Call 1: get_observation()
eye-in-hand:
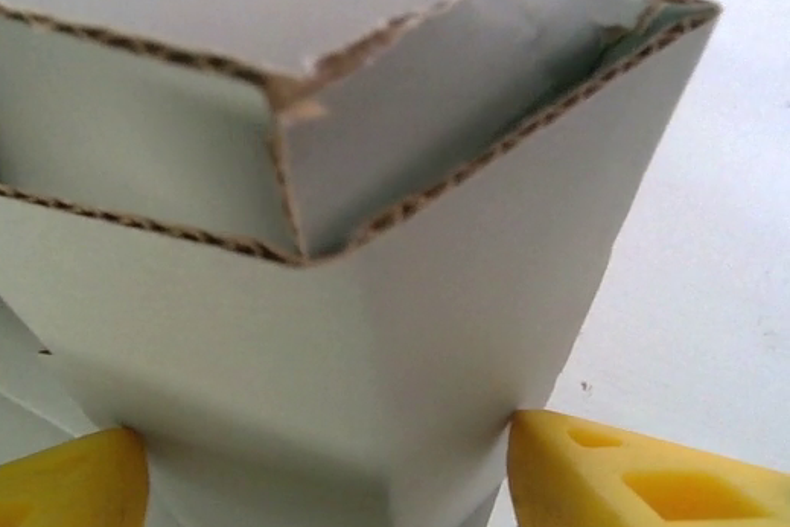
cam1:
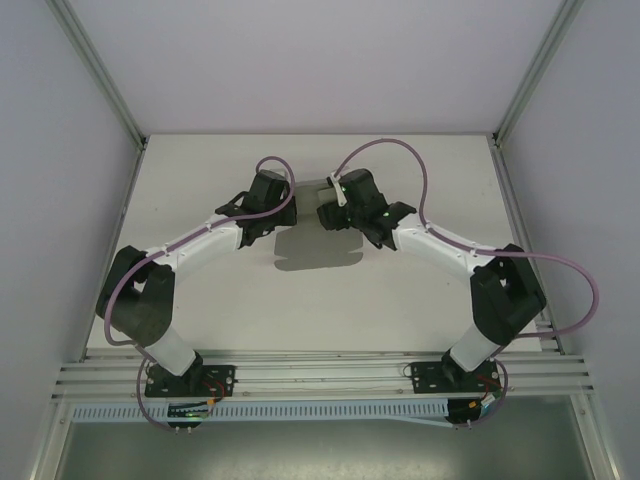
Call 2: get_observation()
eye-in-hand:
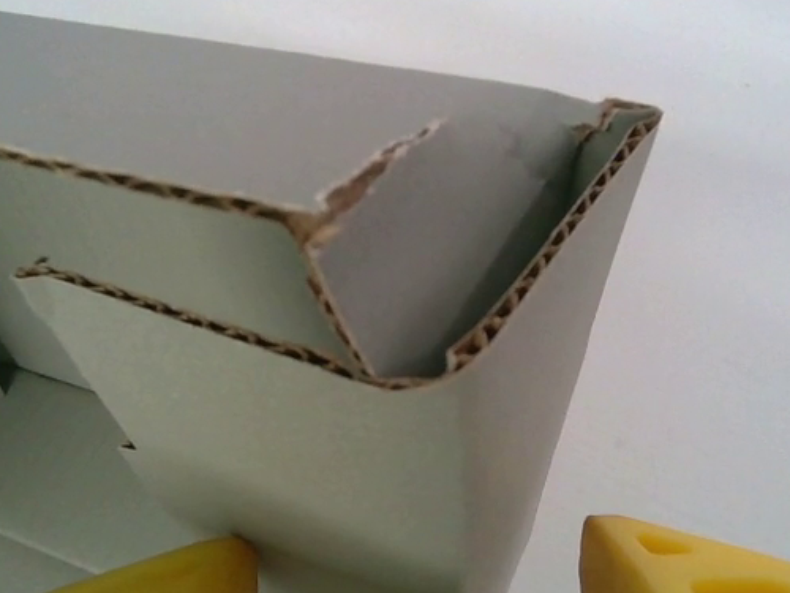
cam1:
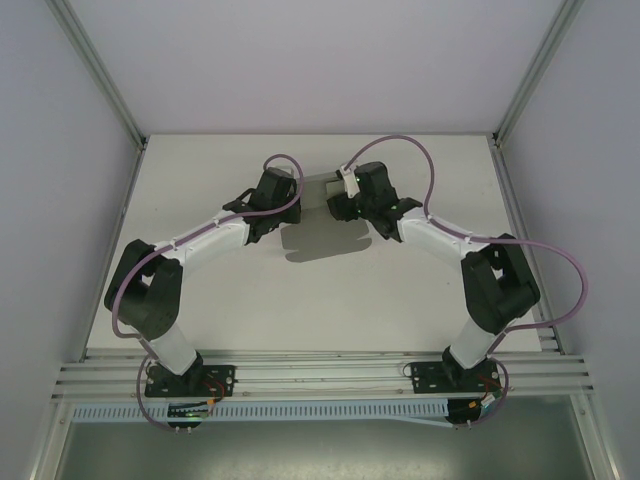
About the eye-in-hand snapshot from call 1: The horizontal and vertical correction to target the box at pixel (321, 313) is 0.0 centimeters to the right and 4.1 centimeters up.
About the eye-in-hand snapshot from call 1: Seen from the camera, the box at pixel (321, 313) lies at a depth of 5.5 centimeters.
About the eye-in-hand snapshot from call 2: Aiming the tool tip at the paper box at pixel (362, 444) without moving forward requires 0.5 centimeters to the left and 3.2 centimeters up.
